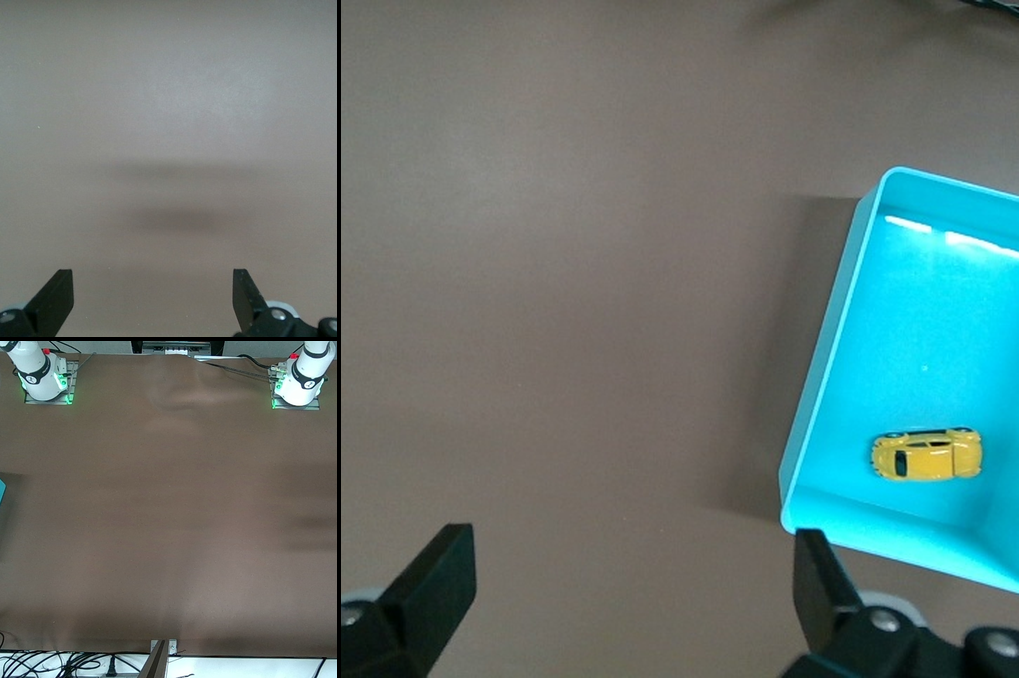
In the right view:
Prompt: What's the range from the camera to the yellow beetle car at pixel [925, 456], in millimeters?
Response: about 526 mm

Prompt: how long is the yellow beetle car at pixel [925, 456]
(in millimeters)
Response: about 103 mm

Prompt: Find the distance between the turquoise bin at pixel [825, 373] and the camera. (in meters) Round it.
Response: about 0.46 m

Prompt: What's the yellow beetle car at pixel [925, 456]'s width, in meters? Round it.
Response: about 0.05 m

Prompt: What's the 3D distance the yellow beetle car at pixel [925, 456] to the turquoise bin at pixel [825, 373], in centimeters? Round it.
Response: about 16 cm

